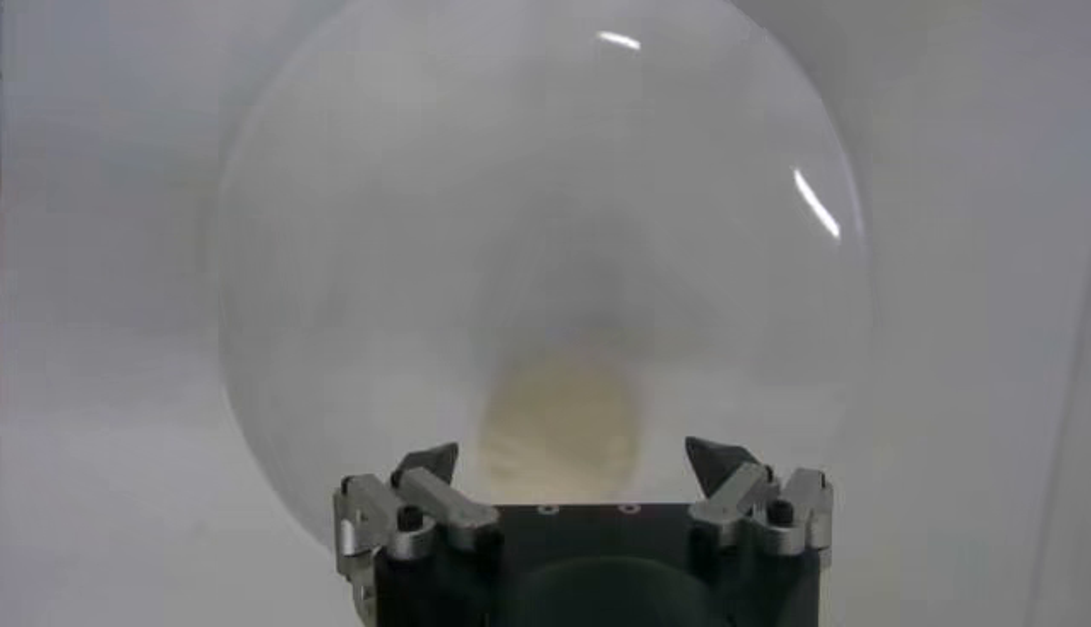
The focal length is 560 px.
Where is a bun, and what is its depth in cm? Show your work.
Location: (561, 418)
Endpoints: (481, 428), (640, 428)
Size in pixels = 640 - 481 = 159 px
Actual size ≈ 8.3 cm
Distance = focal length * actual size / size in pixels = 560 * 8.3 / 159 = 29.2 cm
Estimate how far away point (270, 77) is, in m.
0.25
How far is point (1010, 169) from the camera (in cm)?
32.9
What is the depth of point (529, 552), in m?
0.14
